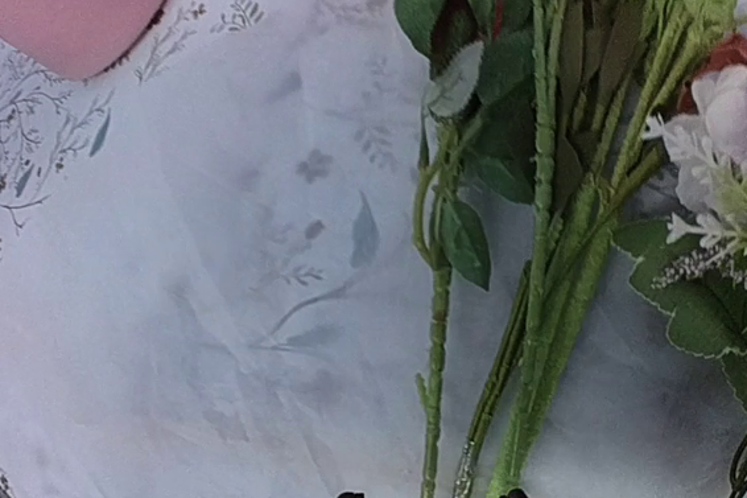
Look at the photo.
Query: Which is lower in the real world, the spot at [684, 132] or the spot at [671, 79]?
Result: The spot at [671, 79] is lower.
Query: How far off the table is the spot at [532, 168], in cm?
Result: It's 2.3 cm up.
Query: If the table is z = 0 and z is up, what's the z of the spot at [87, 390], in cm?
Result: It's 0.0 cm up.
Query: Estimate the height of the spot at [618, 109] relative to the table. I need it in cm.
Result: It's 2.3 cm up.
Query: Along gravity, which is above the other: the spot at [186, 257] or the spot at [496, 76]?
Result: The spot at [496, 76] is higher.
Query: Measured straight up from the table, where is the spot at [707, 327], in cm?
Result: Its height is 4.4 cm.
